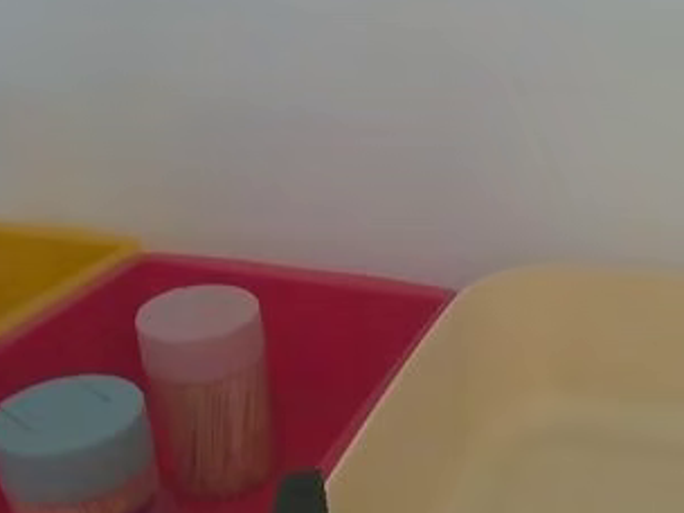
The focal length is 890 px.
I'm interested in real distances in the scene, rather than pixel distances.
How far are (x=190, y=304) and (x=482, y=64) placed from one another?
163 mm

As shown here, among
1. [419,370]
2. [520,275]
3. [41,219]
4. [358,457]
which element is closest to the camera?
[358,457]

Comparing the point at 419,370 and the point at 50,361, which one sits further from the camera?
the point at 50,361

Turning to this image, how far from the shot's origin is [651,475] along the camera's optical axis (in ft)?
1.249

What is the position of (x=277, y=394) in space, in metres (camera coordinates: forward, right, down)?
(0.451, -0.031, 0.070)

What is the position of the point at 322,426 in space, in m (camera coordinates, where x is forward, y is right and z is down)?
(0.430, -0.009, 0.082)

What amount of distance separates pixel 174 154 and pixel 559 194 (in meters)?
0.211

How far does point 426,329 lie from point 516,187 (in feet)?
0.268

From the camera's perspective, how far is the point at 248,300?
0.382 meters

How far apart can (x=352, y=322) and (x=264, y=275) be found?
4.9 cm

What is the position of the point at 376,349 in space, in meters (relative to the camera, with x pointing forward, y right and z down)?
(0.423, 0.017, 0.045)

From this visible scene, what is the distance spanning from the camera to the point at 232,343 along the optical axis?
362 mm

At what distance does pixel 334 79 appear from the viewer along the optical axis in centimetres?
43.3

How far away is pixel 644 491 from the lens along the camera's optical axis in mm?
372

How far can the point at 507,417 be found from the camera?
42.3 cm

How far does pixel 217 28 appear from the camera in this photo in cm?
45.0

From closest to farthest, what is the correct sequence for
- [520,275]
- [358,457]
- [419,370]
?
[358,457]
[419,370]
[520,275]

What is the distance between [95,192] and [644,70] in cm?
31.6

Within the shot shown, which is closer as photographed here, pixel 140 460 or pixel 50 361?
pixel 140 460

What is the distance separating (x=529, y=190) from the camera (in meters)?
0.409

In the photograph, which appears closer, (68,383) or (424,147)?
(68,383)

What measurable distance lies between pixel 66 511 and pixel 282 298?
0.537 ft

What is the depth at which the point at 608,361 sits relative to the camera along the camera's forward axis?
1.355ft
